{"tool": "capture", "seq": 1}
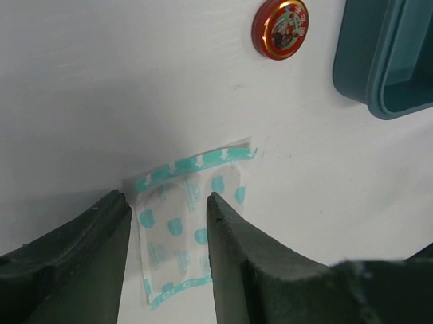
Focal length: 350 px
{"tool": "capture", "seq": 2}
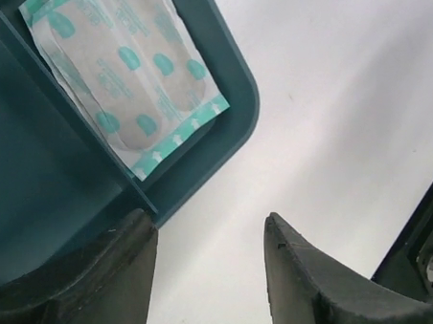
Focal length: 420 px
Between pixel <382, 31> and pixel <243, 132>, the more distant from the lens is pixel <382, 31>.
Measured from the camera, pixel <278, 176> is 26.4 cm away.
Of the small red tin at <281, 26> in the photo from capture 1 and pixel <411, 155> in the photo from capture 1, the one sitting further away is pixel <411, 155> in the photo from capture 1.
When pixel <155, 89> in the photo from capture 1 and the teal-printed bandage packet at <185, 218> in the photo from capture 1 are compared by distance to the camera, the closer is pixel <155, 89> in the photo from capture 1.
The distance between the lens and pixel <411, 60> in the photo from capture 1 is 22.3 cm.
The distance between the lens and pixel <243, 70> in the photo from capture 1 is 15.5 cm.
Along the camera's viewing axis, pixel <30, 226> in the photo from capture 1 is 13.0 cm out.
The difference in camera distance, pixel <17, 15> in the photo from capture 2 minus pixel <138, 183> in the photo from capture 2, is -3.9 cm.
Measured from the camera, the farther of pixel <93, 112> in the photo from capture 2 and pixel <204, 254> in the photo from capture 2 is pixel <204, 254> in the photo from capture 2.
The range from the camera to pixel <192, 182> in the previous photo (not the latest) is 16.8 cm.
